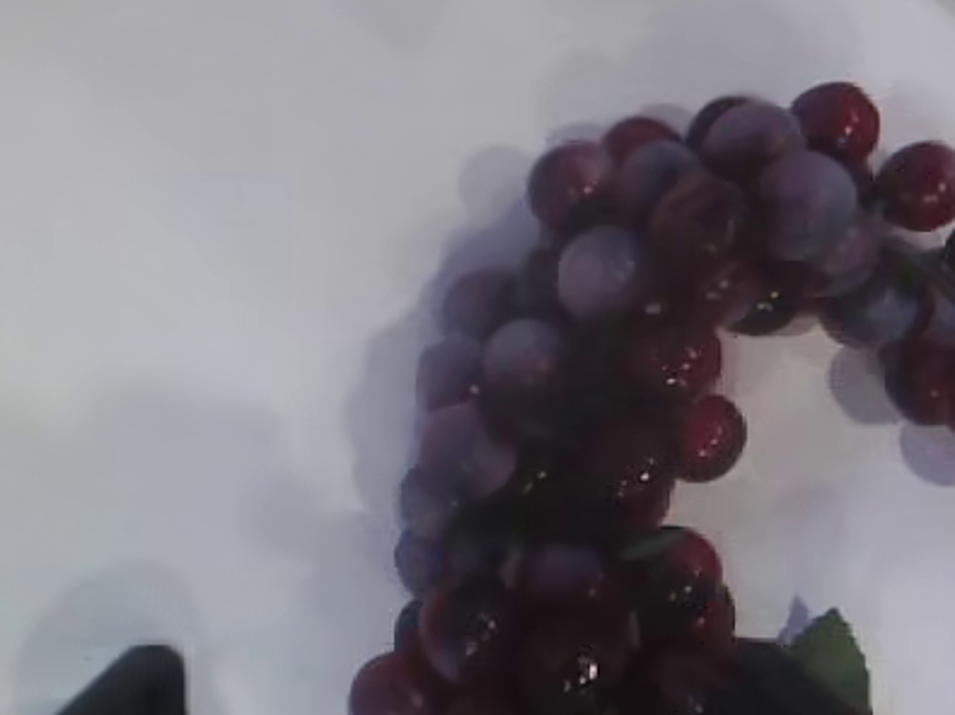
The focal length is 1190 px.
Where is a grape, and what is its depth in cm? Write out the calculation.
Position in the image: (924, 179)
Edges: (924, 143), (924, 230)
Span in the image = 230 - 143 = 87 px
True span: about 1.7 cm
Distance from the camera = focal length * true span / span in the image = 1190 * 1.7 / 87 = 23.3 cm
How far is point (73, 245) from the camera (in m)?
0.27
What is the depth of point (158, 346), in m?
0.27
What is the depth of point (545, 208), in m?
0.24
